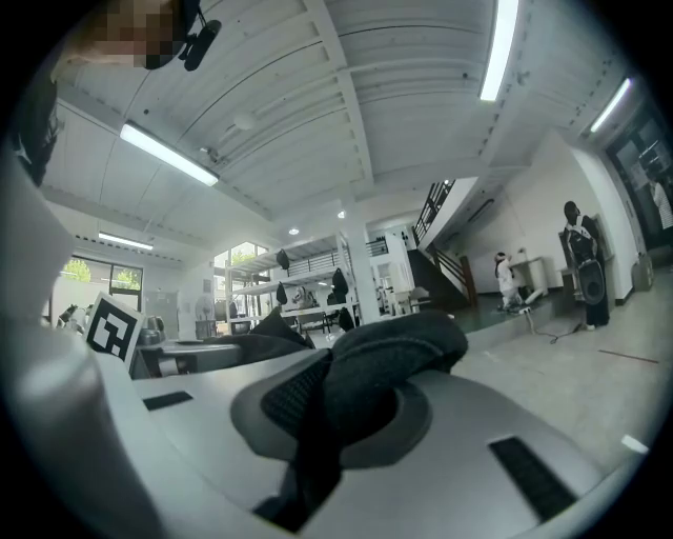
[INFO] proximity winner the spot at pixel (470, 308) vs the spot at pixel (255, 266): spot at pixel (255, 266)
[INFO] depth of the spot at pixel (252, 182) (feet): 6.4
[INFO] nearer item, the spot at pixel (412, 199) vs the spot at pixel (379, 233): spot at pixel (412, 199)
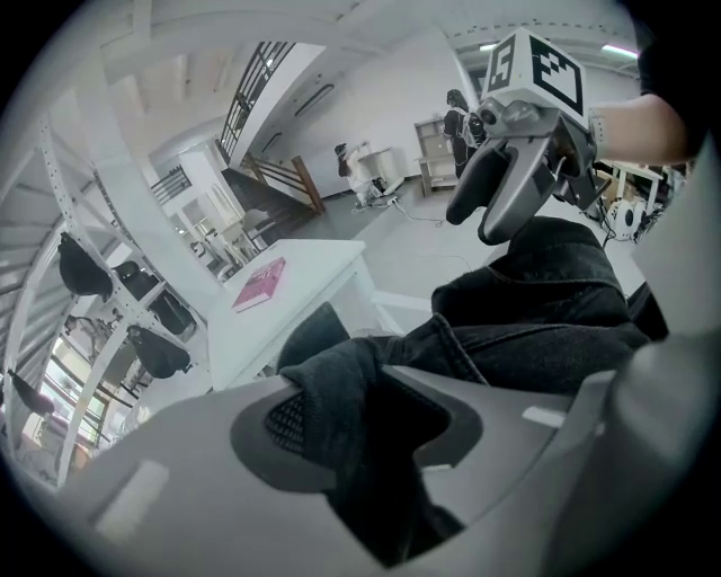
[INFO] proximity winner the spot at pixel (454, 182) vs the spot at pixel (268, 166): spot at pixel (454, 182)
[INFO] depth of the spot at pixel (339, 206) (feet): 10.6
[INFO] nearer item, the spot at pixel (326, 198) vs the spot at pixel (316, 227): spot at pixel (316, 227)
